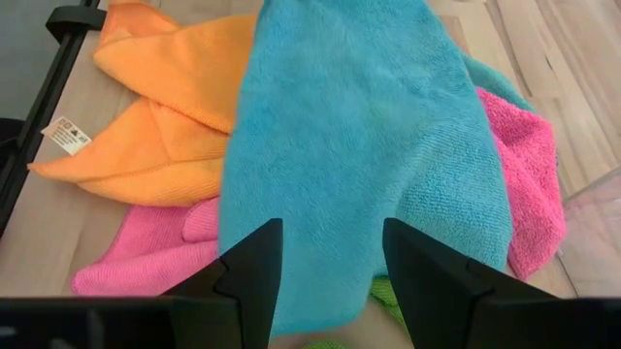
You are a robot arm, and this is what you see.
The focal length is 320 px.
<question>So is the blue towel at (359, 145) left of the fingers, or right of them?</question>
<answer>Right, I think.</answer>
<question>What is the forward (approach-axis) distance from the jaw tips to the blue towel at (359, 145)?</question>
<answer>That'd be 11.0 centimetres.</answer>
